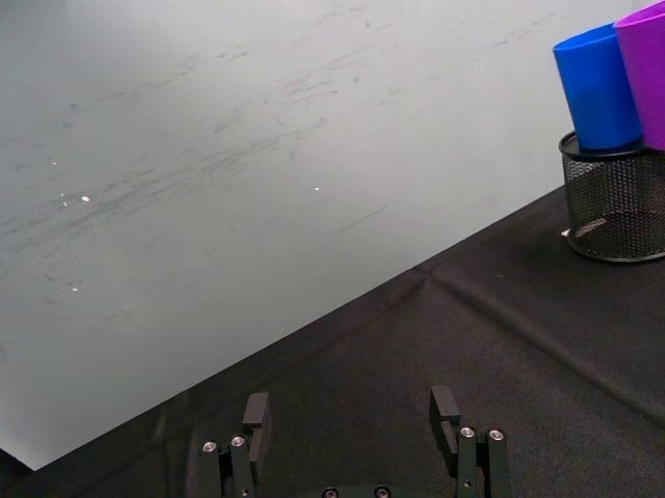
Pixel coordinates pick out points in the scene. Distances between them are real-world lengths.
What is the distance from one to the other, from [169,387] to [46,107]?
1.571 feet

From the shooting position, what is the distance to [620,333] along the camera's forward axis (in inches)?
11.00

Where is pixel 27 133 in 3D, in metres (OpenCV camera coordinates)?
(-0.407, -0.146, 0.538)

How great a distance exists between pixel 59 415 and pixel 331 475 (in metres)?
0.61

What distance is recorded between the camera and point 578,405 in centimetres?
24.7

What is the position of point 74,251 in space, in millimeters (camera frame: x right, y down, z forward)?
(-383, 13, 599)

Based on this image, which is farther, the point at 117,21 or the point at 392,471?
the point at 117,21

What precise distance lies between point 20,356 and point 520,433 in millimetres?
698

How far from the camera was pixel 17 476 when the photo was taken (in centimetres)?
57.6

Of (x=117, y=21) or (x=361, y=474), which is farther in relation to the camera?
(x=117, y=21)

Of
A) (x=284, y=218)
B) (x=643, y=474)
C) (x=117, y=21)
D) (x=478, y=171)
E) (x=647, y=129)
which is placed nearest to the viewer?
(x=643, y=474)

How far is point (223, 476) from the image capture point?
140mm

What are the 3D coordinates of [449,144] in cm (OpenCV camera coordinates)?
(21.5, -18.4, 76.5)

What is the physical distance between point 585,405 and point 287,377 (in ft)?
0.76

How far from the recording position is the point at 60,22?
20.31 inches

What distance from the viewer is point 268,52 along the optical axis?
24.05 inches

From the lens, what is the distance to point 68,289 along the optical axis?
24.05 inches

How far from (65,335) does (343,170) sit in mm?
514

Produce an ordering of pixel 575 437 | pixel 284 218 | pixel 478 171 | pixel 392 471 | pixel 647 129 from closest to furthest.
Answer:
pixel 575 437 → pixel 392 471 → pixel 647 129 → pixel 284 218 → pixel 478 171

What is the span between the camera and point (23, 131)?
536 millimetres

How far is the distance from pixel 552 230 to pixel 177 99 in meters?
0.52

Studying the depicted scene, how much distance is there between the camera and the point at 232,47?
592mm
